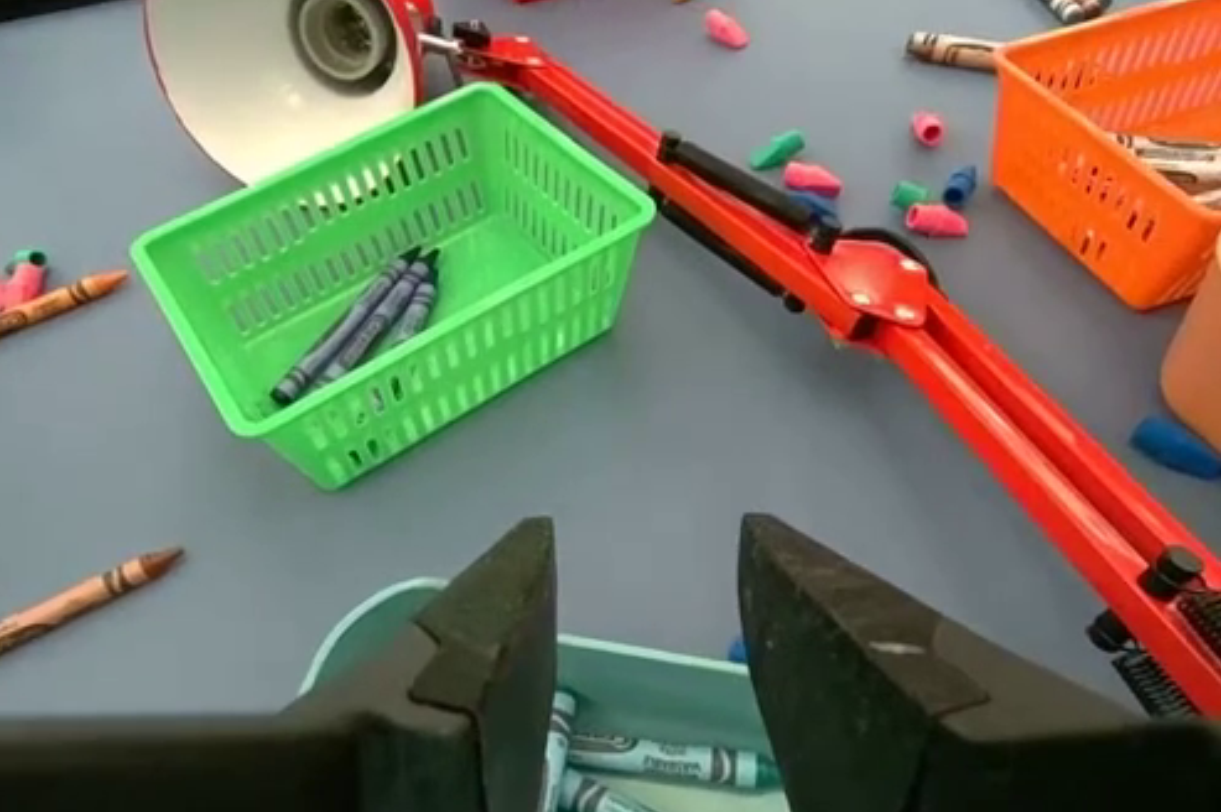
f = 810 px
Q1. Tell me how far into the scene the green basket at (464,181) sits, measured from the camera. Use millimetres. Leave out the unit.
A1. 339

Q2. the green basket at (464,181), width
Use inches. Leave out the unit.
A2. 5.9

